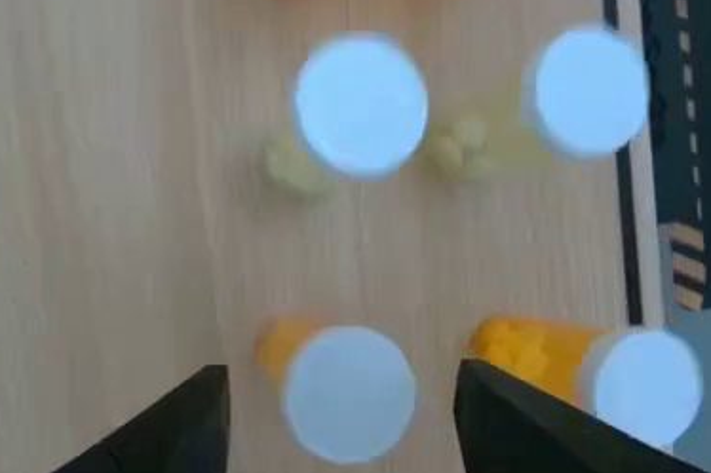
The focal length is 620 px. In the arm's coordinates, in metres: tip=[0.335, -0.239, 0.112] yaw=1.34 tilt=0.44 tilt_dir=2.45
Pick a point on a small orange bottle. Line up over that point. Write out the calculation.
Small orange bottle: at (348, 392)
Spot straight below the gripper: (335, 385)
Offset right in the image ≈ 0.002 m
Offset up in the image ≈ -0.001 m
Image right, in the arm's axes = (cos(yaw), sin(yaw)) = (cos(1.34), sin(1.34)) = (0.229, 0.973)
Image up, in the arm's axes = (-sin(yaw), cos(yaw)) = (-0.973, 0.229)
Move = offset right * image right + offset up * image up = 0.002 * (0.229, 0.973) + (-0.001) * (-0.973, 0.229) = (0.001, 0.002) m
Target = tip + move = (0.335, -0.239) + (0.001, 0.002) = (0.336, -0.237) m
Distance to move = sqrt(0.001^2 + 0.002^2) = 0.002 m
Lined up already (within 0.02 m)? 0.002 < 0.02, so yes
